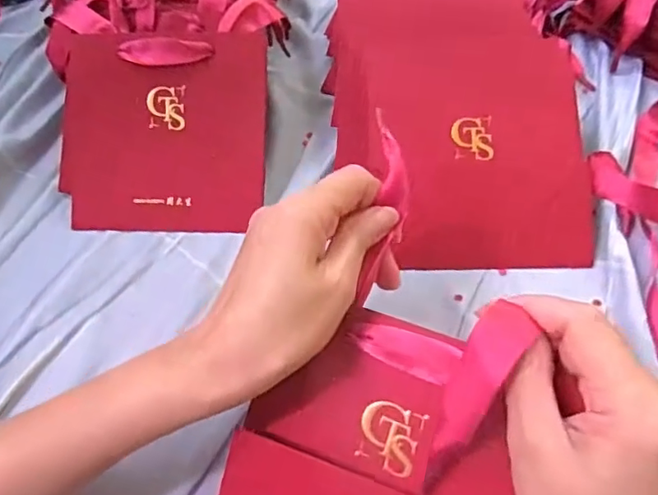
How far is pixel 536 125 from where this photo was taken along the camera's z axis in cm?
37.5

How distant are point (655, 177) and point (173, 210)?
34.5cm

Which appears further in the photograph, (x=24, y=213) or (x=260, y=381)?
(x=24, y=213)

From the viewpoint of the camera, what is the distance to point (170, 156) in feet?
1.217

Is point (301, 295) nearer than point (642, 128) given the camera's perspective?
Yes

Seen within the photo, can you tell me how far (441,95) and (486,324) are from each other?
0.677 ft

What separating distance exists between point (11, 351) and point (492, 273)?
31.0 centimetres

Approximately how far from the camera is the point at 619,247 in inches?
14.15

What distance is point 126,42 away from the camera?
1.187 feet

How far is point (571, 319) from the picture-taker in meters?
0.217

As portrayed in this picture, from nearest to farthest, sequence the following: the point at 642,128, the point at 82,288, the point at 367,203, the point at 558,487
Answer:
the point at 558,487, the point at 367,203, the point at 82,288, the point at 642,128

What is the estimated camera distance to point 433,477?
0.237 metres

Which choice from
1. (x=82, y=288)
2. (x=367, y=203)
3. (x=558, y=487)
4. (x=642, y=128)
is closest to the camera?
(x=558, y=487)

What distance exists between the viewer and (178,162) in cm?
37.3

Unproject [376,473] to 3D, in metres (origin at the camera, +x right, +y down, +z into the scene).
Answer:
(0.020, 0.104, 0.251)

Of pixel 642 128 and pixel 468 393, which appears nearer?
pixel 468 393

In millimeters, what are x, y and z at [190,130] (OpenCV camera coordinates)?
(-101, -84, 372)

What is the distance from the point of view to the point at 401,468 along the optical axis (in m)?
0.249

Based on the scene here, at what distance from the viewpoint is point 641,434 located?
19.8 cm

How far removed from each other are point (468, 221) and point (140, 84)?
0.807 ft

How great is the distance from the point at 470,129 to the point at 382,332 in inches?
7.24

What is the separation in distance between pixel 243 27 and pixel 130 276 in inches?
7.57

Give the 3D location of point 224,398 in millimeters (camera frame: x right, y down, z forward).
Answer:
(-43, 61, 215)
